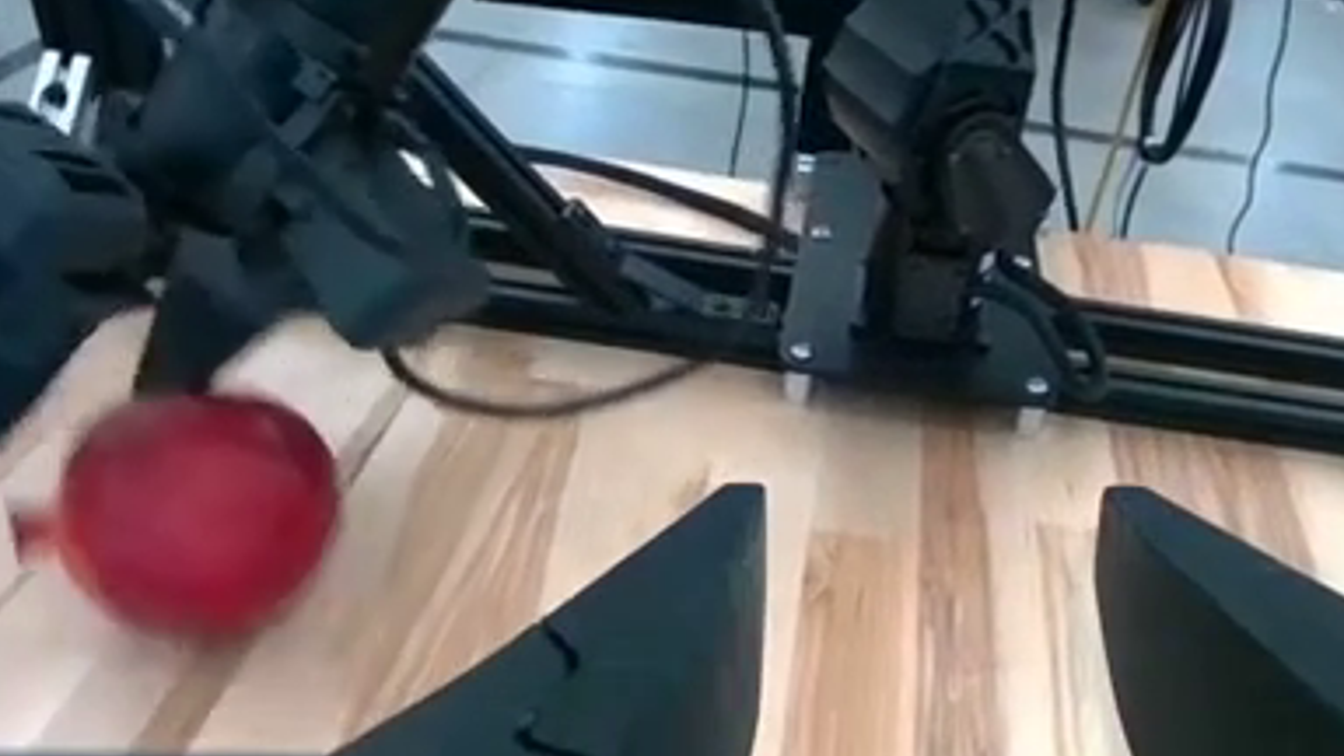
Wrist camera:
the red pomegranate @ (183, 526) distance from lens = 33.9 cm.
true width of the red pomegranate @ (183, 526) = 7.8 cm.
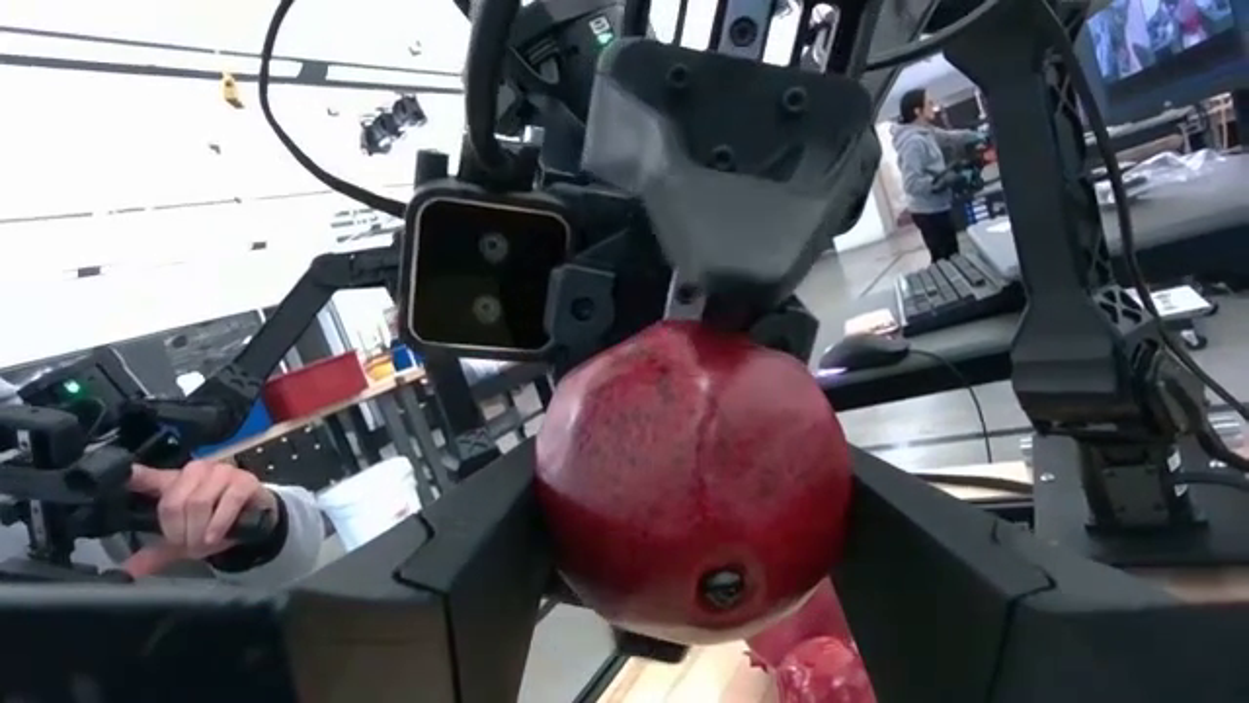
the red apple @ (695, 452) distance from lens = 8.1 cm.
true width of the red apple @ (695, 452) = 4.3 cm.
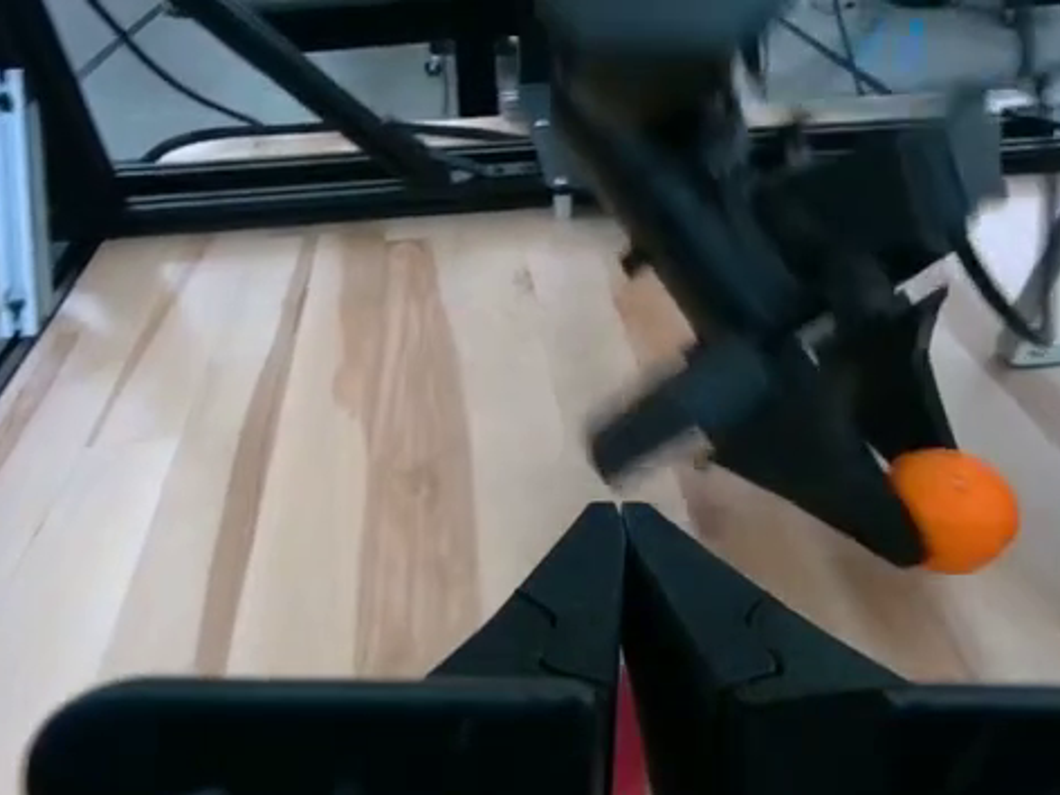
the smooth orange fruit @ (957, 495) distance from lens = 23.4 cm.
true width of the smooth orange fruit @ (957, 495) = 3.4 cm.
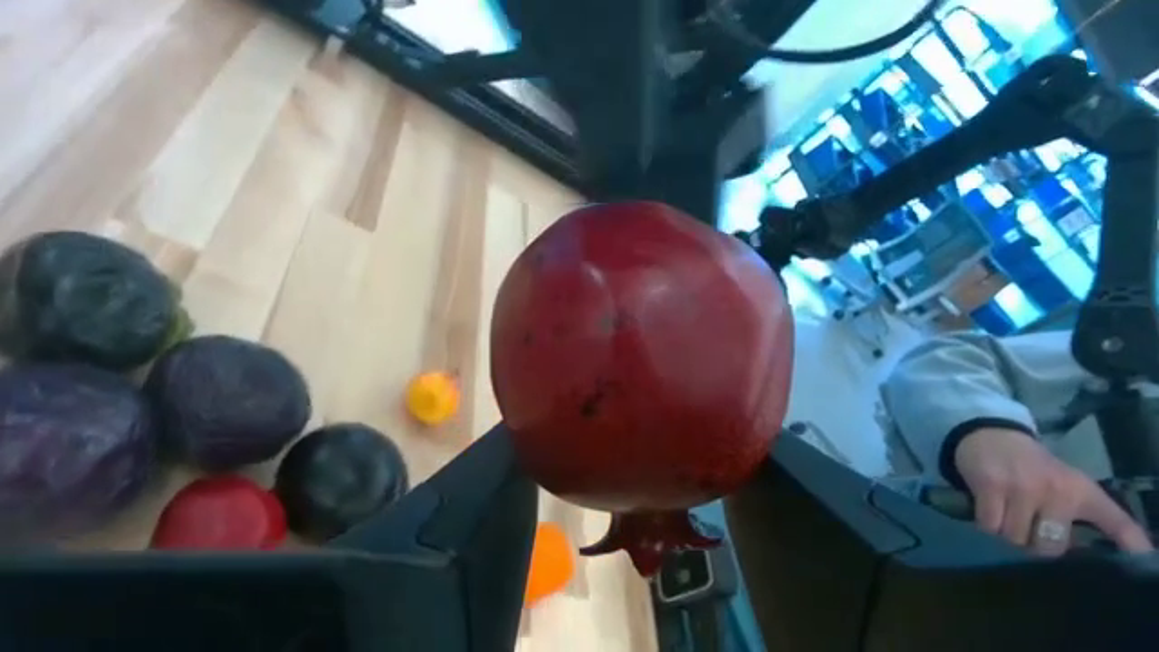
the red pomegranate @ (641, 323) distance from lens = 7.3 cm.
